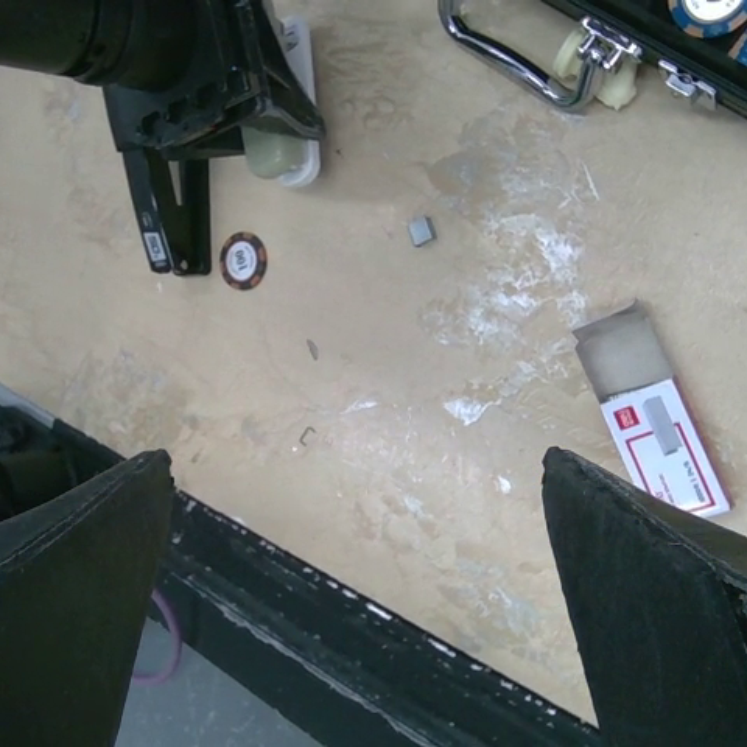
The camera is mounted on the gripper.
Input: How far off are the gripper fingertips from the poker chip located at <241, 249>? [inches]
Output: 13.7 in
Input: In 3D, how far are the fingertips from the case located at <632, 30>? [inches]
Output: 10.5 in
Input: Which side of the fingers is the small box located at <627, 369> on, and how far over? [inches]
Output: right by 5.4 in
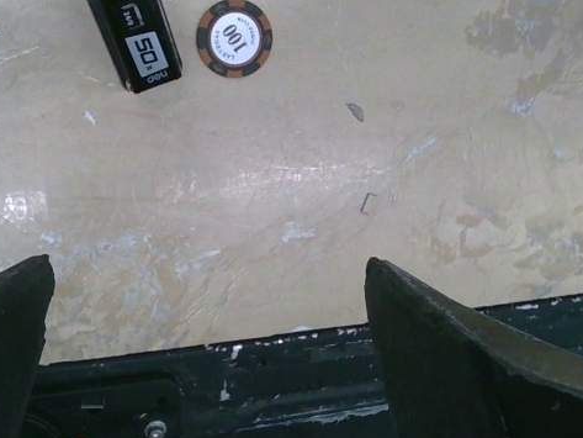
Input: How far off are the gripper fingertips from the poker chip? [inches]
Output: 6.3 in
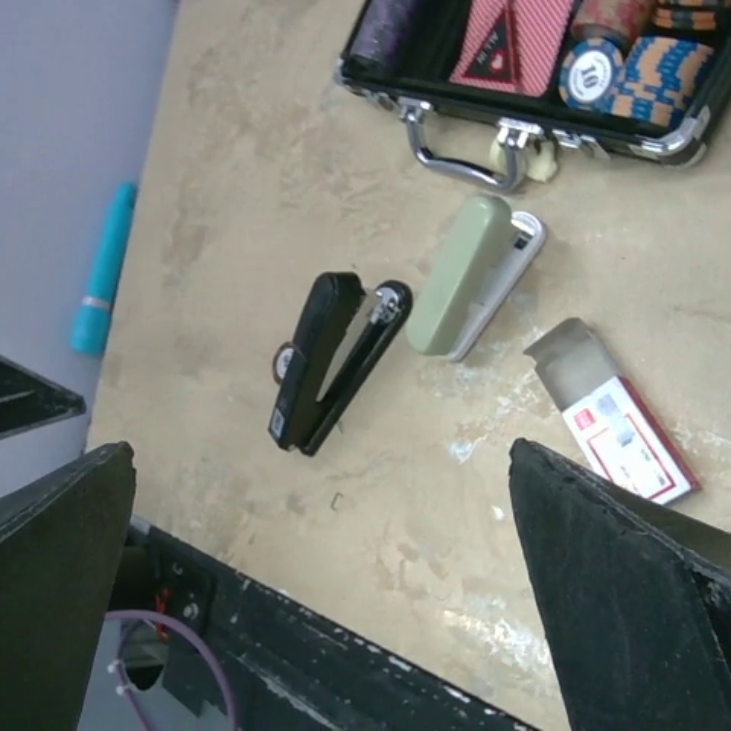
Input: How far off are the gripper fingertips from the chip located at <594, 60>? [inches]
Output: 13.3 in
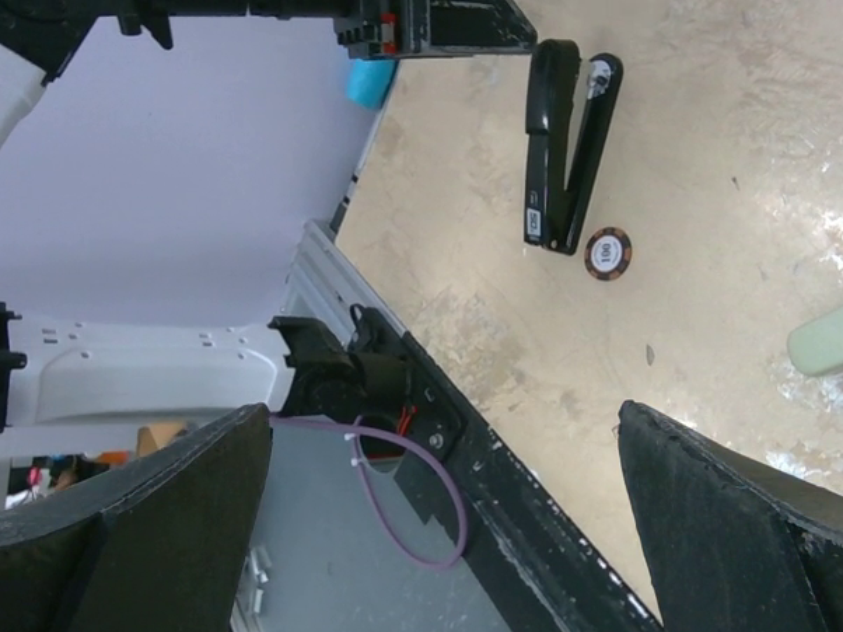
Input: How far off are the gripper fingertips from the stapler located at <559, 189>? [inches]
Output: 13.6 in
